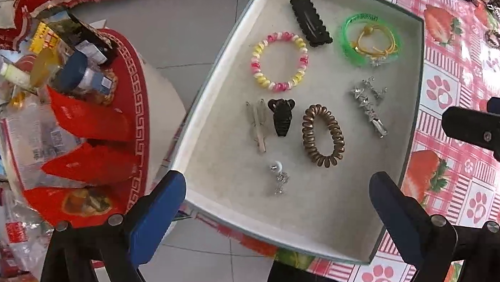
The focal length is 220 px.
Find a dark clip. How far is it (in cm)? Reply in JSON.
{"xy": [281, 107], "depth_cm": 21.1}
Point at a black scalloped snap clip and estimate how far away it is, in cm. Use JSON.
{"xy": [311, 25], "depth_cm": 24.9}
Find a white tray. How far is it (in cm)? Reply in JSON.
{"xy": [325, 216], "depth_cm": 20.0}
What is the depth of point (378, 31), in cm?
24.6
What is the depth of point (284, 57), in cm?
24.4
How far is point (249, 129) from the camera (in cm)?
22.5
